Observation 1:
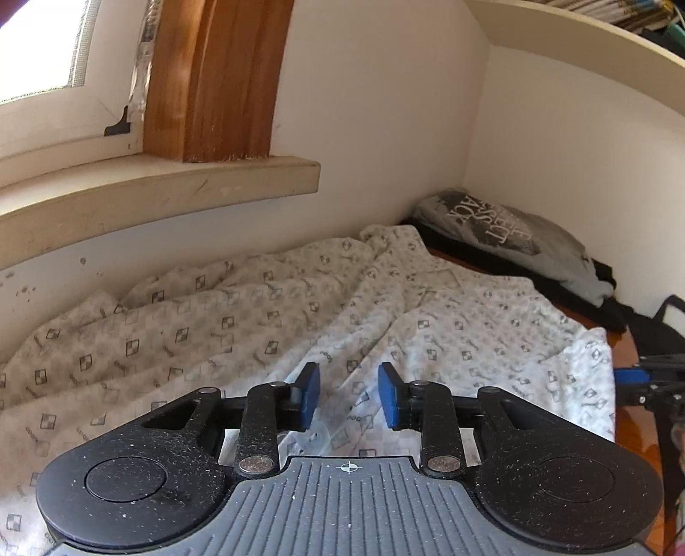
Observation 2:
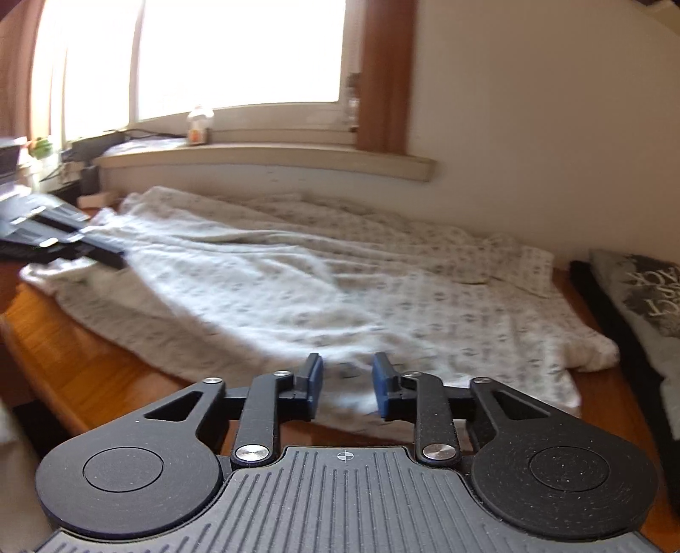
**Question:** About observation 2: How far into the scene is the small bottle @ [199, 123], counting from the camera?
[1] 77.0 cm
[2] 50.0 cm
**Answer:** [2] 50.0 cm

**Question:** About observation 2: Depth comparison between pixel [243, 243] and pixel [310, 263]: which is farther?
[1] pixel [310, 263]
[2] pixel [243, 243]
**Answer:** [2] pixel [243, 243]

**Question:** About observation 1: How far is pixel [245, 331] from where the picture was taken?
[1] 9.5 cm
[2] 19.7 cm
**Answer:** [2] 19.7 cm

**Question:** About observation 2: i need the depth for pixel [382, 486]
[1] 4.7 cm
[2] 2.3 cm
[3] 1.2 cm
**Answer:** [1] 4.7 cm

